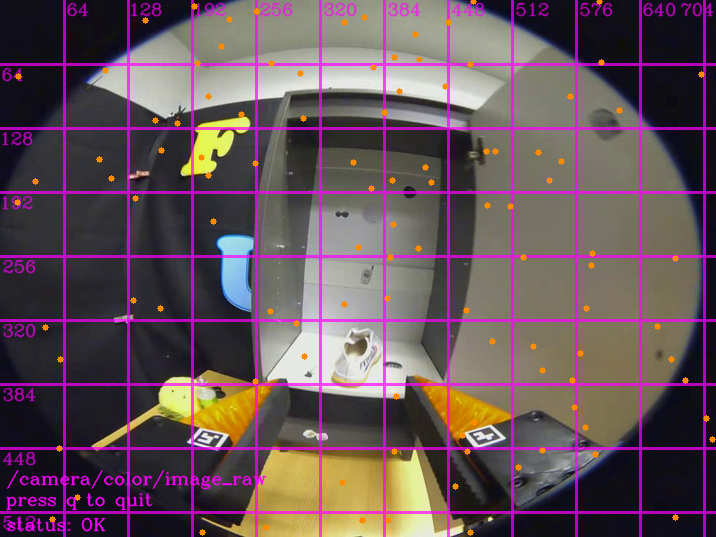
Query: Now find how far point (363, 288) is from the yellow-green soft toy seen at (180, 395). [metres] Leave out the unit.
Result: 0.676
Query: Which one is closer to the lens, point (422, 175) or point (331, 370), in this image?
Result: point (331, 370)
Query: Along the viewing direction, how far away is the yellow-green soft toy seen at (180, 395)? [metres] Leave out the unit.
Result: 0.477
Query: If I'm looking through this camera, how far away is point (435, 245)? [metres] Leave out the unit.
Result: 0.647
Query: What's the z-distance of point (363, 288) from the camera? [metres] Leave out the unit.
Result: 0.659
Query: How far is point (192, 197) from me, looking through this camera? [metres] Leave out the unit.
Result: 0.770
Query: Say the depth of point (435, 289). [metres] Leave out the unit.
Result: 0.608
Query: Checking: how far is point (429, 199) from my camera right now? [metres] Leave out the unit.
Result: 0.640
